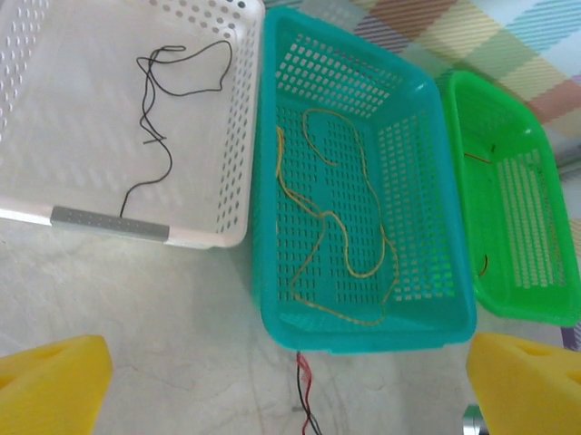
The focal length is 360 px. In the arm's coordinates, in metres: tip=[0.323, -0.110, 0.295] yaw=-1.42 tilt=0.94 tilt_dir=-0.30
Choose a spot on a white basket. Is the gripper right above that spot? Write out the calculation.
White basket: pixel (238, 164)
Where the gripper would land: (130, 353)
Error right in the picture: about 0.066 m
Error up in the picture: about 0.173 m
Picture right, in the arm's axes = (cos(yaw), sin(yaw)) = (cos(-1.42), sin(-1.42)) = (0.150, -0.989)
Picture up, in the arm's axes = (-sin(yaw), cos(yaw)) = (0.989, 0.150)
Move = error right * picture right + error up * picture up = 0.066 * (0.150, -0.989) + 0.173 * (0.989, 0.150) = (0.181, -0.039) m
New position = tip + move = (0.323, -0.110) + (0.181, -0.039) = (0.504, -0.149) m
Distance to move = sqrt(0.181^2 + (-0.039)^2) = 0.185 m
Lined up (within 0.02 m)? 0.185 >= 0.02, so no
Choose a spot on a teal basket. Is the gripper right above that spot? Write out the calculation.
Teal basket: pixel (423, 217)
Where the gripper would land: (130, 353)
Error right in the picture: about 0.318 m
Error up in the picture: about 0.160 m
Picture right, in the arm's axes = (cos(yaw), sin(yaw)) = (cos(-1.42), sin(-1.42)) = (0.150, -0.989)
Picture up, in the arm's axes = (-sin(yaw), cos(yaw)) = (0.989, 0.150)
Move = error right * picture right + error up * picture up = 0.318 * (0.150, -0.989) + 0.160 * (0.989, 0.150) = (0.206, -0.291) m
New position = tip + move = (0.323, -0.110) + (0.206, -0.291) = (0.529, -0.401) m
Distance to move = sqrt(0.206^2 + (-0.291)^2) = 0.357 m
Lined up (within 0.02 m)? 0.357 >= 0.02, so no
